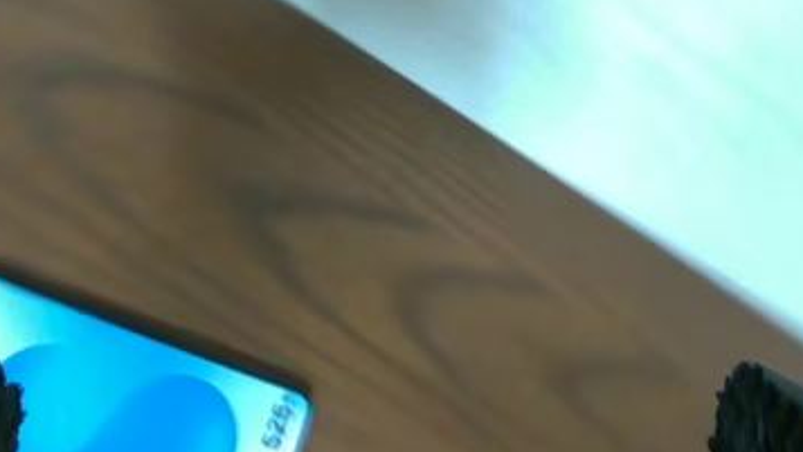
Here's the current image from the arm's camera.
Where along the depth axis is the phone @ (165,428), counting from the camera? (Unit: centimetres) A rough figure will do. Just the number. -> 30
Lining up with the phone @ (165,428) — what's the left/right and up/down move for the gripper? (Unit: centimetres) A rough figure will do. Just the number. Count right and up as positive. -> (-8, -16)
